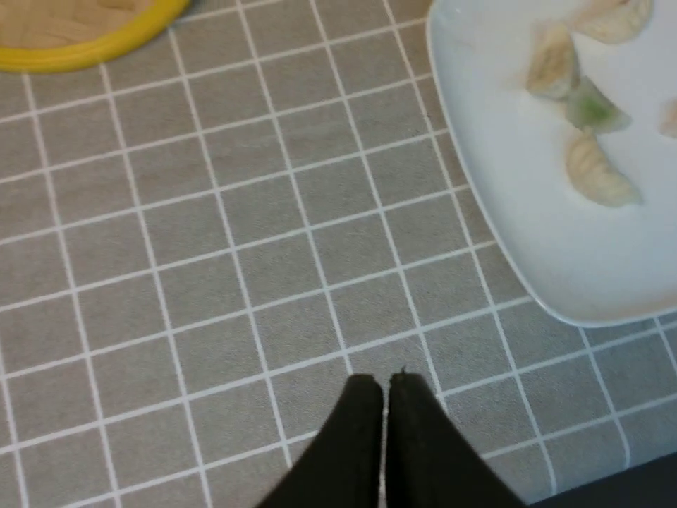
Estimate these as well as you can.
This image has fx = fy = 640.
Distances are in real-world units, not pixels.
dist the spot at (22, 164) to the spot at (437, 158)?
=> 0.259 metres.
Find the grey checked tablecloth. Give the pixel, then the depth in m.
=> (202, 247), 0.395 metres
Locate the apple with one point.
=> Can't see any apple.
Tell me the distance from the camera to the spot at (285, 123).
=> 0.416 metres.
